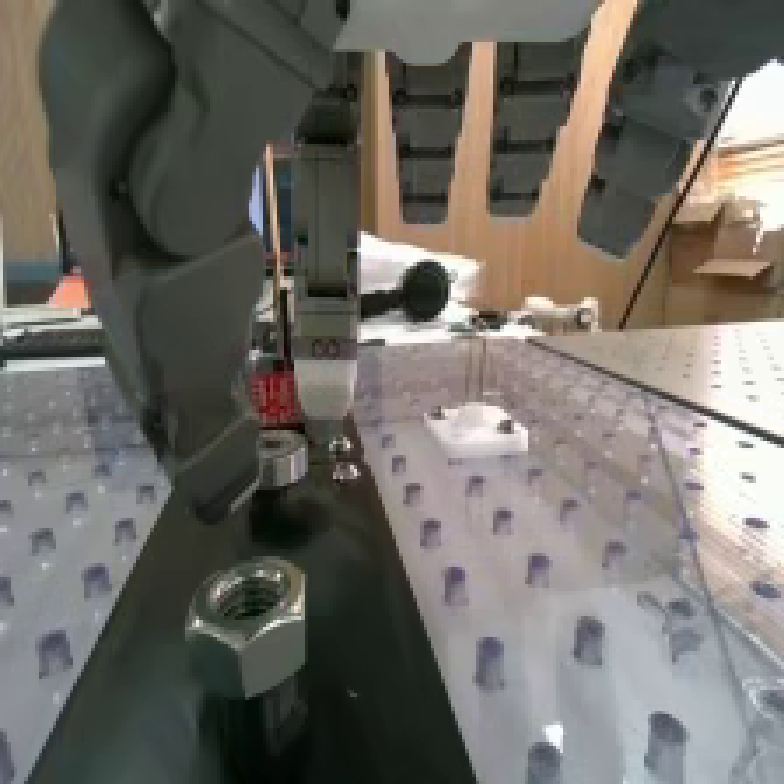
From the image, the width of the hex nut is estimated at 1.8 centimetres.
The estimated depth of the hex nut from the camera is 7.4 centimetres.
